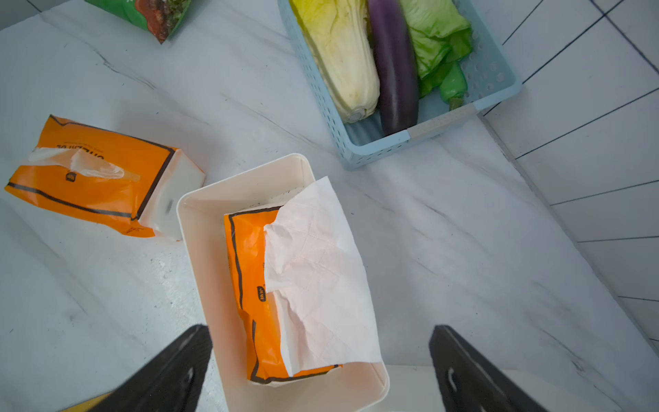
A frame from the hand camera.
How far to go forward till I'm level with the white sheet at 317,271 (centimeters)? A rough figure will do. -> 9 centimeters from the fingertips.
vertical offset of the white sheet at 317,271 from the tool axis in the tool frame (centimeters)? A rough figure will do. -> The up/down move of the end effector in its own frame that lines it up with the white sheet at 317,271 is 5 centimeters down.
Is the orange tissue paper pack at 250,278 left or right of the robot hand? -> The answer is left.
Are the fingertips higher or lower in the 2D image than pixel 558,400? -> The fingertips are higher in the 2D image.
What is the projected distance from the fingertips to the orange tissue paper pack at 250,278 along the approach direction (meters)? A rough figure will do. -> Roughly 0.10 meters.
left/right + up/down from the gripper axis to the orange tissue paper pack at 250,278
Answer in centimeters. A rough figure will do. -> Move the gripper 7 centimeters left and 6 centimeters down.
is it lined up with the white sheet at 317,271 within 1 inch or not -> no
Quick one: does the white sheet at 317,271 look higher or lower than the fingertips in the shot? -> In the shot, the white sheet at 317,271 appears higher than the fingertips.
